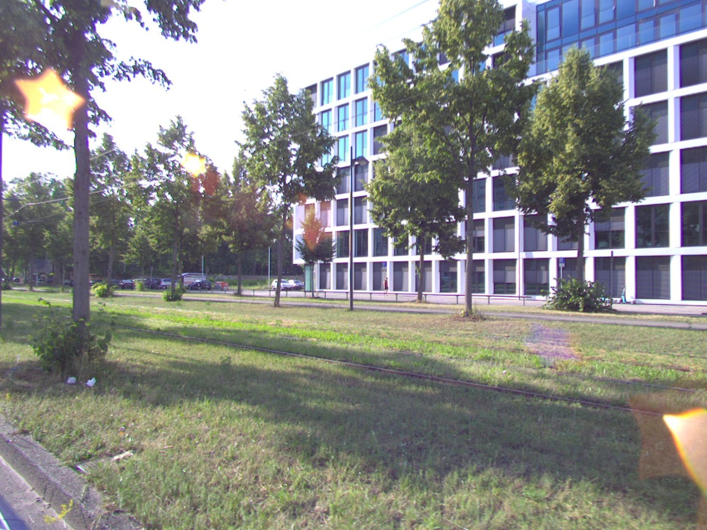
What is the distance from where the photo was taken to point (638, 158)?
20.5 metres

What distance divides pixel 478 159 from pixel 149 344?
34.7 ft

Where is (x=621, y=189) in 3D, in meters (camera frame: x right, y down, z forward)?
(11.37, -3.10, 19.89)

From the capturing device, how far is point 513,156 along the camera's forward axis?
13745mm

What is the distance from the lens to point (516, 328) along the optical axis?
492 inches

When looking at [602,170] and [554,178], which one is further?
[554,178]

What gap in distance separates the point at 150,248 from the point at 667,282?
46.7 m

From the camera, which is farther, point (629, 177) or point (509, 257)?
point (509, 257)

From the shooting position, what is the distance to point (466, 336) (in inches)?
443

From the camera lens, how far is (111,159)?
35.3m

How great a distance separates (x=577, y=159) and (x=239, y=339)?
16.7m

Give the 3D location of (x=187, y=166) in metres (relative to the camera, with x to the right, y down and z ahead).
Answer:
(-9.70, -5.62, 28.34)

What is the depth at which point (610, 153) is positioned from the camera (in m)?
23.0

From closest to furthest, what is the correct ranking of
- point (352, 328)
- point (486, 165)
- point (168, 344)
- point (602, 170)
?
point (168, 344)
point (352, 328)
point (486, 165)
point (602, 170)

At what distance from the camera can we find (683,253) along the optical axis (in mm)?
30342

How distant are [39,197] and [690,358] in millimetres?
55205

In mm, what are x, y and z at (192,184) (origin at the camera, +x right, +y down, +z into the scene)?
(-8795, -4284, 26591)

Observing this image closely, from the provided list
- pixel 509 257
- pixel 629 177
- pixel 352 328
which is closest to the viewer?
pixel 352 328

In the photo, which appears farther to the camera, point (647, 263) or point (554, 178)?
point (647, 263)

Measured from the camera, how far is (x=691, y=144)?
3015 centimetres

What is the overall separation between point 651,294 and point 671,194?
21.8ft

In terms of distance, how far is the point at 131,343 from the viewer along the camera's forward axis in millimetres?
10880

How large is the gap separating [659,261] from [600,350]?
27.9 m
